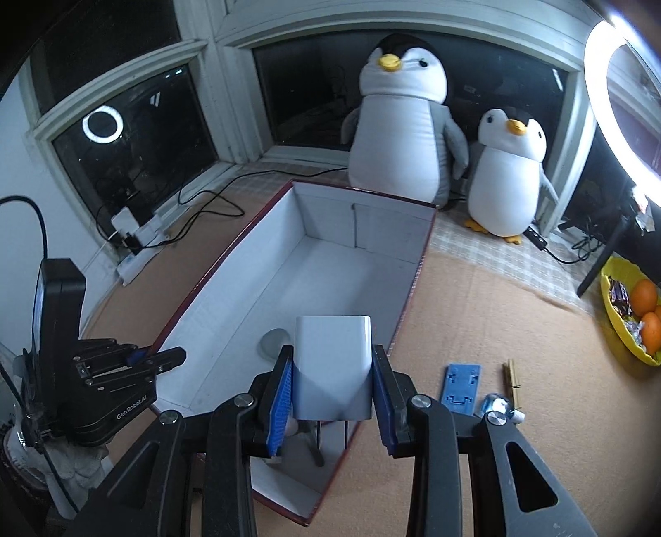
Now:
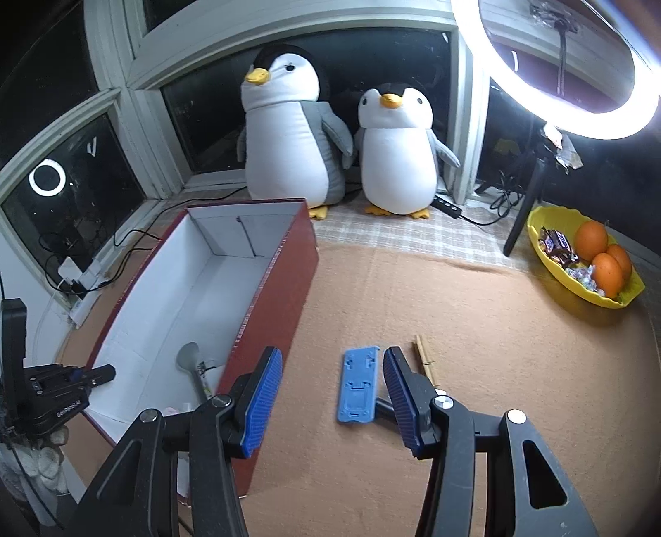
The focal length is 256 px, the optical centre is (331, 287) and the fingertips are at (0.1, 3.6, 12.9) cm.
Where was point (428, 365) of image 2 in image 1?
[515, 389]
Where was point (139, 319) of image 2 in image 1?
[222, 296]
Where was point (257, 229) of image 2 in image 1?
[369, 221]
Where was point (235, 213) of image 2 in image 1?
[350, 199]
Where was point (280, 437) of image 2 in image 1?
[374, 443]
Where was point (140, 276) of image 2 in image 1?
[233, 249]
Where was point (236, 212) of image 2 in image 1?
[352, 199]
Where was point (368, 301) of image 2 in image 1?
[469, 318]
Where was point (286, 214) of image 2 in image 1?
[411, 215]
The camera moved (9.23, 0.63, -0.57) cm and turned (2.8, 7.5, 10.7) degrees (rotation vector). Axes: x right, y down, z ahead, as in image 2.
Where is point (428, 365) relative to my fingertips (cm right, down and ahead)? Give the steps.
In image 1: (515, 389)
Lens distortion: too large to triangulate
Depth by eye ≈ 23.3 cm
Right of the camera ≈ 9.7 cm
Down from the camera ≈ 7.8 cm
From the fingertips = (right, down, depth) - fingertips = (9.7, 7.8, 23.3) - (0.1, 3.6, 12.9) = (9.6, 4.2, 10.4) cm
Between the fingers? no
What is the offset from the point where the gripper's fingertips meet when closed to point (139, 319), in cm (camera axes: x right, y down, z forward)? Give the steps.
In image 1: (222, 296)
Lens distortion: too large to triangulate
Depth by eye ≈ 24.9 cm
Right of the camera ≈ -23.9 cm
Down from the camera ≈ 4.1 cm
From the fingertips = (right, down, depth) - fingertips = (-23.9, 4.1, 24.9) - (0.1, 3.6, 12.9) = (-24.0, 0.5, 12.0) cm
Between the fingers? no
